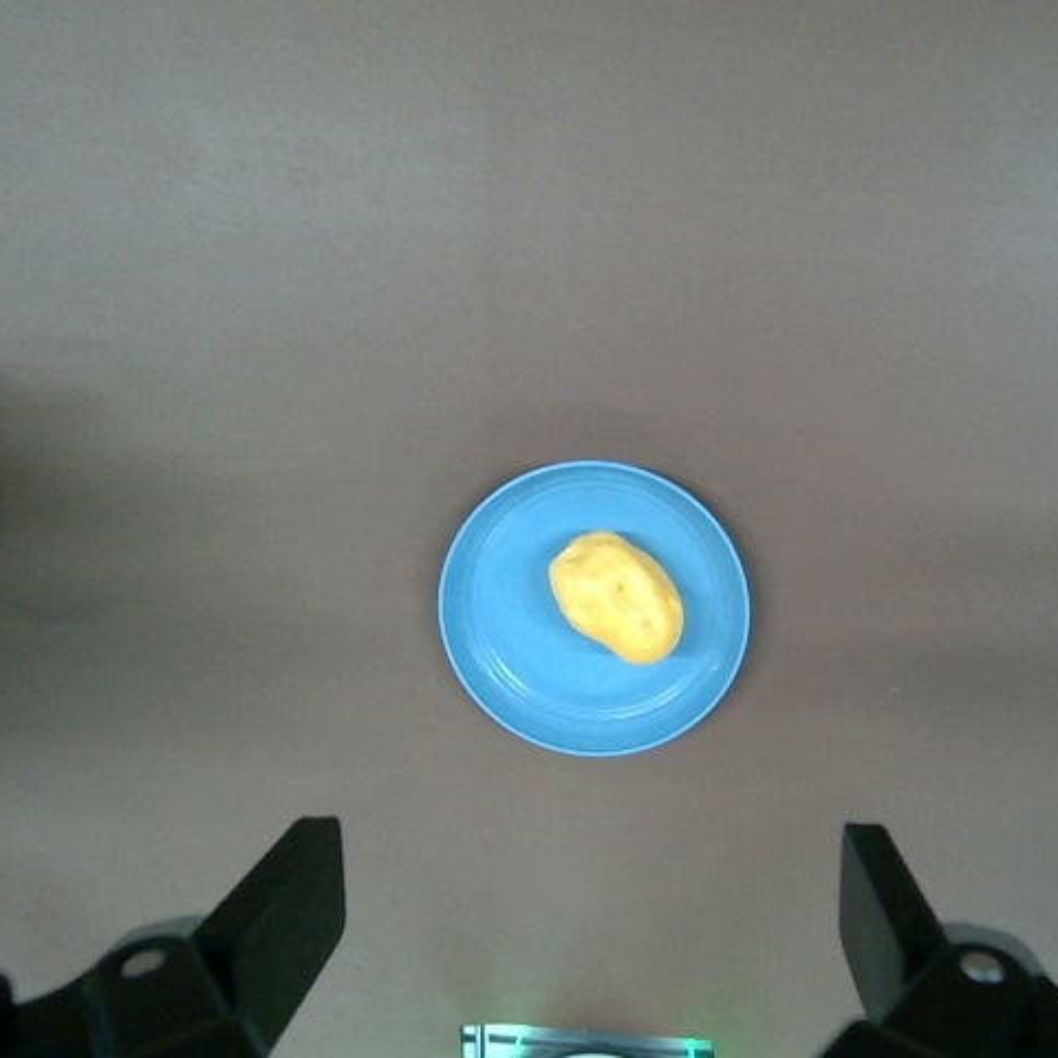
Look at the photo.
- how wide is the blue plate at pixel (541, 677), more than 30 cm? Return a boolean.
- False
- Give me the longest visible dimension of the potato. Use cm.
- I'd guess 8.8 cm.
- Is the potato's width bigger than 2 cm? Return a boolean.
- True
